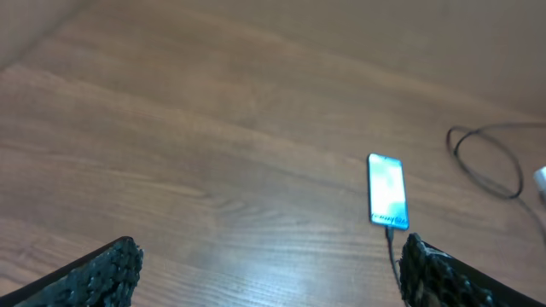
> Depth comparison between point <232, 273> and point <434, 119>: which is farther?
point <434, 119>
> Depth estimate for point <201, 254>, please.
0.426 meters
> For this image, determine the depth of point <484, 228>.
0.560 meters
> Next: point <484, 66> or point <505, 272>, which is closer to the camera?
point <505, 272>
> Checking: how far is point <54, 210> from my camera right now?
0.418 meters
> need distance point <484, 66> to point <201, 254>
0.866 meters
